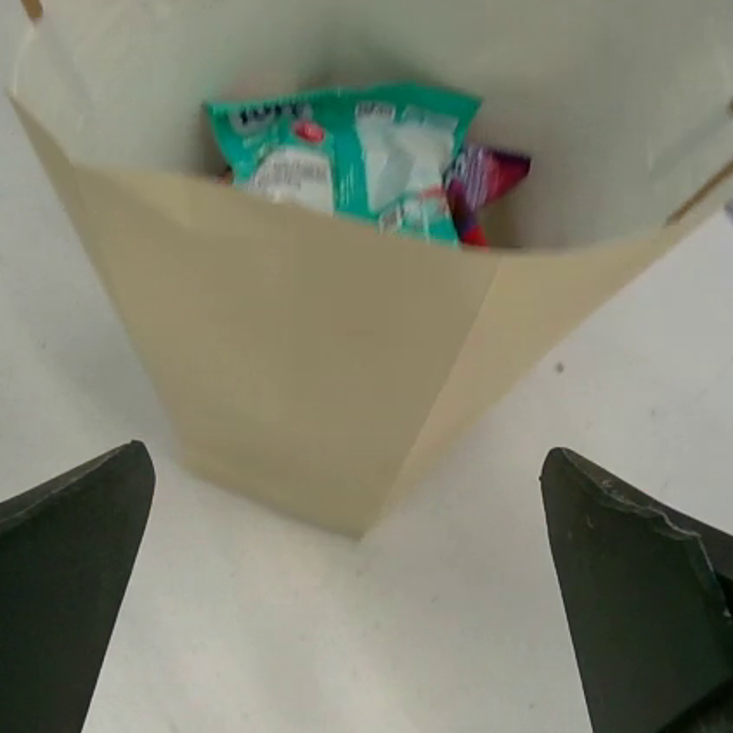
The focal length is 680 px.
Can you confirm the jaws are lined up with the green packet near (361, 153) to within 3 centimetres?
no
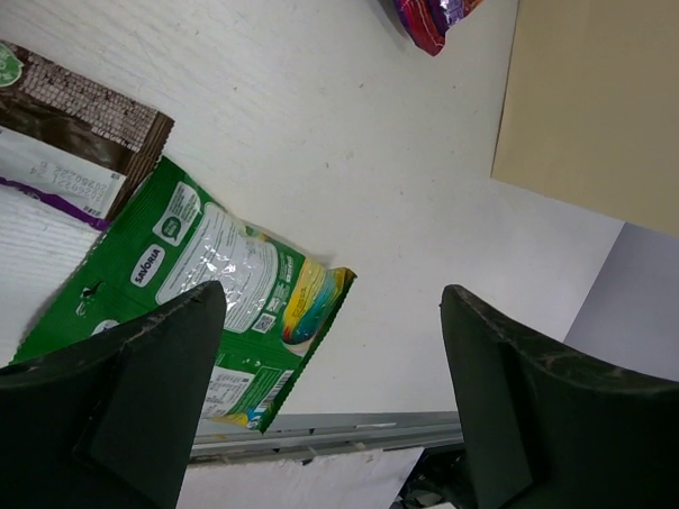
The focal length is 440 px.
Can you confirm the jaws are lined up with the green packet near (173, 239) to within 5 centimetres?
no
